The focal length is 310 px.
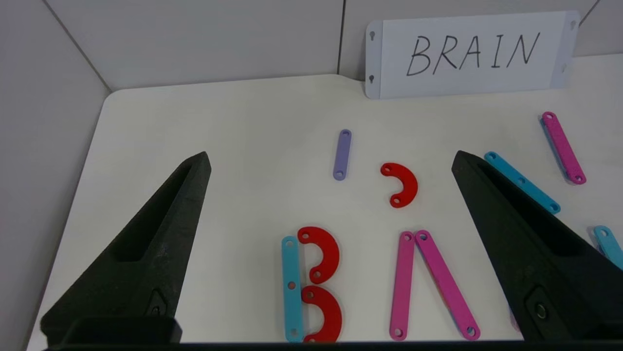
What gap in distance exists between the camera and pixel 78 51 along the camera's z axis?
46.5cm

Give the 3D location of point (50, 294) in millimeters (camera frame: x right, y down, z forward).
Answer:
(-308, 145, 370)

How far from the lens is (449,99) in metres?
0.527

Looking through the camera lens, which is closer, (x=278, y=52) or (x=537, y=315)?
(x=537, y=315)

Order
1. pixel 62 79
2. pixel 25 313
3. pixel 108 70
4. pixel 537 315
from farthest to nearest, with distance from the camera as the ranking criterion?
1. pixel 108 70
2. pixel 62 79
3. pixel 25 313
4. pixel 537 315

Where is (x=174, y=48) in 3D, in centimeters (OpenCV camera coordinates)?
(-20.9, -19.5, 48.7)

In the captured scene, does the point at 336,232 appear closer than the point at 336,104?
Yes

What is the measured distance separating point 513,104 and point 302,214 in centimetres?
40.4

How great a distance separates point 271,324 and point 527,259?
1.067 feet

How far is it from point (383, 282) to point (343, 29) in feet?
1.231

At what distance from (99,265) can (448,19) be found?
558mm

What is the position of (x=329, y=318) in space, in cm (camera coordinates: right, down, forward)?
(2.3, 16.2, 34.8)

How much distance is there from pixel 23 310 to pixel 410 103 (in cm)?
59.7

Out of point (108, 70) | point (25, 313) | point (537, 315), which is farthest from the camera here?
point (108, 70)

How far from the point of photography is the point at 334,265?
1.243ft

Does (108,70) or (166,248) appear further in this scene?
(108,70)

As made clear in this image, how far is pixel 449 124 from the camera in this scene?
1.637 ft

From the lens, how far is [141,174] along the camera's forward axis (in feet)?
1.492

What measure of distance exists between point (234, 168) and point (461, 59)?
1.327 feet

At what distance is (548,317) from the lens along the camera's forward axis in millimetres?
73

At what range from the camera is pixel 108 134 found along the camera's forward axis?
0.492 meters

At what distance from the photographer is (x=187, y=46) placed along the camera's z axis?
0.487 meters

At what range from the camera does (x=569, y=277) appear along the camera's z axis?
0.220 ft
